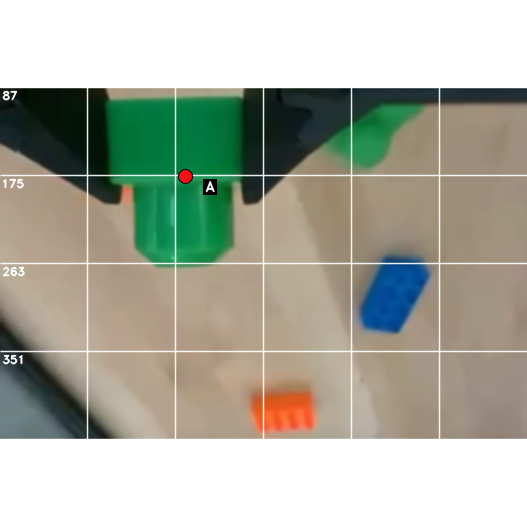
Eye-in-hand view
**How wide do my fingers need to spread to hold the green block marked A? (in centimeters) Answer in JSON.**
{"result_cm": 2.9}

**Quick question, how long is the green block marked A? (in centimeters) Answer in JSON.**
{"result_cm": 4.1}

